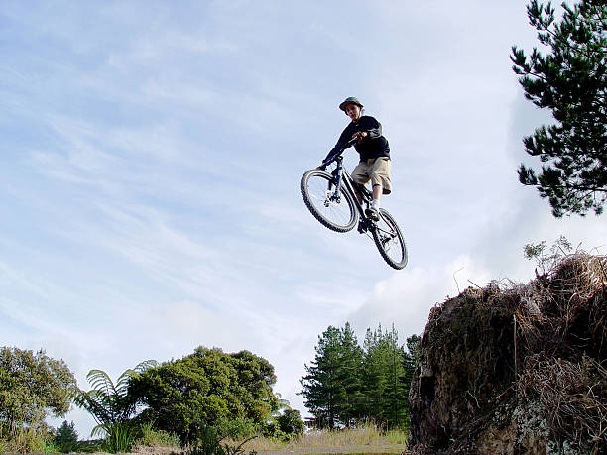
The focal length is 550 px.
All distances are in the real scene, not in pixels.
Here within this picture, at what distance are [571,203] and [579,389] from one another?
9.09 meters

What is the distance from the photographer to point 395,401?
24141 millimetres

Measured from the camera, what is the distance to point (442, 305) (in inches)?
244

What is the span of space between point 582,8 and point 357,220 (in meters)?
8.71

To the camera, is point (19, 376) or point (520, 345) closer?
point (520, 345)

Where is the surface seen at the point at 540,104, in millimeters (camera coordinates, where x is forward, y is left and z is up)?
(11984, -5196, 2702)

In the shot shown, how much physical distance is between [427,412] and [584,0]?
10.8m

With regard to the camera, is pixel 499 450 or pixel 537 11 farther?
pixel 537 11

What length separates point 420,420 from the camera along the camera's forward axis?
19.0 feet

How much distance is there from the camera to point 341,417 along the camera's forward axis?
2519 cm

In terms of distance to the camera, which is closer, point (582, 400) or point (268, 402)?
point (582, 400)

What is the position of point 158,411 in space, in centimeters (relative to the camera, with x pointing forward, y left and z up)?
(1490, 397, -504)

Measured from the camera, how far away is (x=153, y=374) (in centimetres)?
1538

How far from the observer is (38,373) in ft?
52.2

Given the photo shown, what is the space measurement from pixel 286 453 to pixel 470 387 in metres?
7.19

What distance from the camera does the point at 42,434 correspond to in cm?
1469

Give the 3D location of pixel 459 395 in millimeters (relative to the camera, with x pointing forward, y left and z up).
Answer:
(5469, -1566, -1680)

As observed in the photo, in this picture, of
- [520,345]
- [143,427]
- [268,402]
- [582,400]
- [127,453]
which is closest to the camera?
[582,400]

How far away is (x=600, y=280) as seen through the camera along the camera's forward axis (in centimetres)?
502

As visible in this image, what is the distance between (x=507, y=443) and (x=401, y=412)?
20.8 metres

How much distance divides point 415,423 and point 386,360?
2067cm

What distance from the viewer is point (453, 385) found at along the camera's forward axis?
219 inches

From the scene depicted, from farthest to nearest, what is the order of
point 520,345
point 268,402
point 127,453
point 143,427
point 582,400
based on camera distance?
point 268,402 > point 143,427 > point 127,453 > point 520,345 > point 582,400
